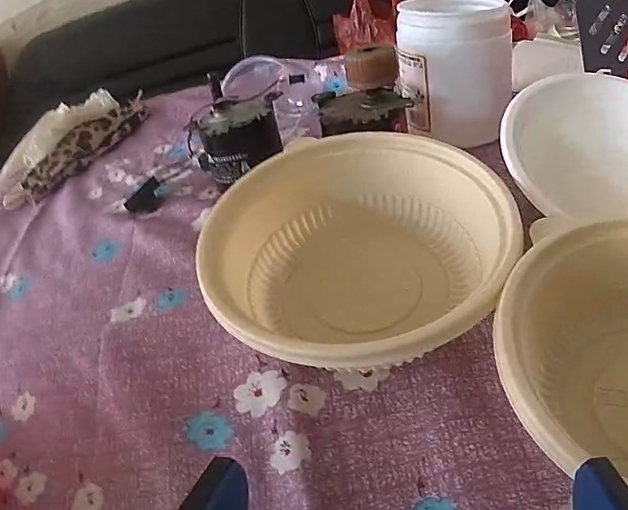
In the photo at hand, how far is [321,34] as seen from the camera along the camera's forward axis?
49.83 inches

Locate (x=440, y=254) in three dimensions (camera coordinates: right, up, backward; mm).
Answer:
(67, 1, -258)

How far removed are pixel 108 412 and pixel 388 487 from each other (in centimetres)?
14.7

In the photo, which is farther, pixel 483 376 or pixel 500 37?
pixel 500 37

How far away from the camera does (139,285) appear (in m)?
0.31

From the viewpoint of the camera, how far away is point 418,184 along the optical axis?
0.848 feet

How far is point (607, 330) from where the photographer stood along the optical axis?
0.635ft

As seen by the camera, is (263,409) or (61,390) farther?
(61,390)

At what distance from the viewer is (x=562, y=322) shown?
0.608ft

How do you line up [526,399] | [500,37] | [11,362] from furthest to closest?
1. [500,37]
2. [11,362]
3. [526,399]

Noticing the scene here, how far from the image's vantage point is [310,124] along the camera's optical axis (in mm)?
377

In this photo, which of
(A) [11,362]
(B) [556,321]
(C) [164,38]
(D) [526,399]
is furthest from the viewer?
(C) [164,38]

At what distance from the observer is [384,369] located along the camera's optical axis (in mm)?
215

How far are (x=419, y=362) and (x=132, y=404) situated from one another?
14.3 cm

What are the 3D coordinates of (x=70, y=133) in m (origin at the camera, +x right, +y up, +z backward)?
(-0.280, 0.143, -0.508)

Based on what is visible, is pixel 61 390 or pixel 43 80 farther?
pixel 43 80

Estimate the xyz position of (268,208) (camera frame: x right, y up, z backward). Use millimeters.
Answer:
(-24, 24, -260)

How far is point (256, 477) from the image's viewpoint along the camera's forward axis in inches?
7.41

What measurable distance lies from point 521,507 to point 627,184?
20.2 centimetres

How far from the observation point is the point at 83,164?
0.50 meters

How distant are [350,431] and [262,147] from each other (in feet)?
0.74

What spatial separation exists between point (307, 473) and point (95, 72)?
1.50 metres

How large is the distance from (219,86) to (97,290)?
6.53 inches
